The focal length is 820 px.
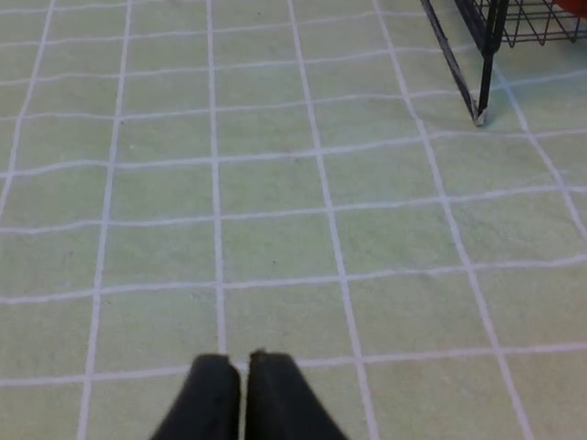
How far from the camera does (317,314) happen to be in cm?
31.3

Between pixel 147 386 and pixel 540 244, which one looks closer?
pixel 147 386

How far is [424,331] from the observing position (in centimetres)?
30.7

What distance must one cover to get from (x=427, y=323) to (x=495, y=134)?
0.122 metres

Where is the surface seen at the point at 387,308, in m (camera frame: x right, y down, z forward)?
(0.035, 0.033, 0.315)

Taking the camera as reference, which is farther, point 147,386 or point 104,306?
point 104,306

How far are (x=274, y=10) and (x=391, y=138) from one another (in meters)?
0.139

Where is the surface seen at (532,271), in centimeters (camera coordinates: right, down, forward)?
(9.2, 2.0, 32.8)

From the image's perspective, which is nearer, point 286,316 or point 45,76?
point 286,316

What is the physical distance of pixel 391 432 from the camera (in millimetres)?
276

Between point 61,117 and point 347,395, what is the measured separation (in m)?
0.213

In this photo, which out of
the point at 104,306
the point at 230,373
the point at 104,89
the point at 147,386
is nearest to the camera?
the point at 230,373

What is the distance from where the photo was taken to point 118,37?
0.464m

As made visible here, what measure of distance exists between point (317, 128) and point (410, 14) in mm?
120

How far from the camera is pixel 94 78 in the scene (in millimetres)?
432

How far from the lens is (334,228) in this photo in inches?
13.67

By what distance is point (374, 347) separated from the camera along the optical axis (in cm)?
30.2

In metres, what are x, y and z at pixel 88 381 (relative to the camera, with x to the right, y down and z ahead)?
(-0.073, 0.058, 0.289)

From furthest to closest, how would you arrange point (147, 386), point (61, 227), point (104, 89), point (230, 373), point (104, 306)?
point (104, 89) → point (61, 227) → point (104, 306) → point (147, 386) → point (230, 373)

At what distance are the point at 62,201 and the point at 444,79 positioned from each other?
201 millimetres

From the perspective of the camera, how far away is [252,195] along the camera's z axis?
1.188 feet

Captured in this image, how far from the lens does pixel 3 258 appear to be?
1.096ft

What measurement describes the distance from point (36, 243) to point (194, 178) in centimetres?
7.6
